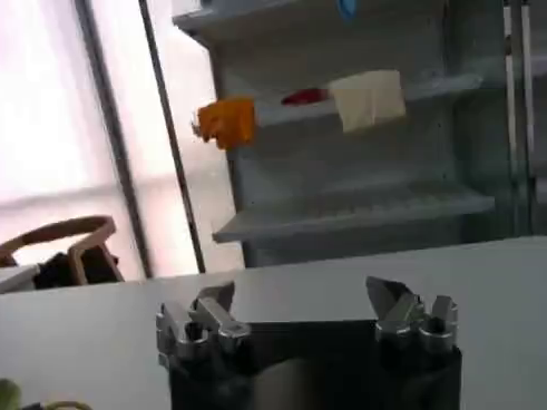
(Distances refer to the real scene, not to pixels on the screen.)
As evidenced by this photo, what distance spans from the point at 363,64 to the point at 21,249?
198.6 cm

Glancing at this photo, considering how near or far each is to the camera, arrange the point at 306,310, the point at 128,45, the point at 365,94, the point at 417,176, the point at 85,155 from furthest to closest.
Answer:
1. the point at 85,155
2. the point at 128,45
3. the point at 417,176
4. the point at 365,94
5. the point at 306,310

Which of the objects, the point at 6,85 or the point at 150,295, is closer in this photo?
the point at 150,295

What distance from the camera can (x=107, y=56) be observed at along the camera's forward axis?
1.868m

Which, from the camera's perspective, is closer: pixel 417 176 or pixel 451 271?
pixel 451 271

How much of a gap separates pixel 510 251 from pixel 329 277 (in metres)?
0.281

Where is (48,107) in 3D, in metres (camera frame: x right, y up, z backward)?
(-1.187, 0.514, -2.014)

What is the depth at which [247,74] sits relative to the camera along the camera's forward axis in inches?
59.63

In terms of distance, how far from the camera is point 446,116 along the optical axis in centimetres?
136.6

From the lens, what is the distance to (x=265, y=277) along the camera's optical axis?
2.047 ft

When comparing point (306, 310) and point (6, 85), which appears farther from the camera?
point (6, 85)

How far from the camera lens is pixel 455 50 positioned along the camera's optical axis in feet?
4.130

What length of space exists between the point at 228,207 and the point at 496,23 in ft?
4.334

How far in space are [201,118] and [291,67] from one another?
49.3 cm

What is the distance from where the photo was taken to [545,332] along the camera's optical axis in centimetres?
34.5

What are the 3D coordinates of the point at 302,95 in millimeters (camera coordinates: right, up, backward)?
(98, 364, -1232)

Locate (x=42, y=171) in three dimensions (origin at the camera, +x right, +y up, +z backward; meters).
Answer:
(-1.278, 0.188, -2.112)

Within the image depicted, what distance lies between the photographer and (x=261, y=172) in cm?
156.0

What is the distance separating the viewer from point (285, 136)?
150.4 centimetres

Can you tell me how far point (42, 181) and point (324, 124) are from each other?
164.6cm

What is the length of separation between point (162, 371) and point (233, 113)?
878mm

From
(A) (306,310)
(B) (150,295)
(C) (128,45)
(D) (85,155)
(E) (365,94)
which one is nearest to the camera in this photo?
(A) (306,310)

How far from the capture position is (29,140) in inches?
82.11
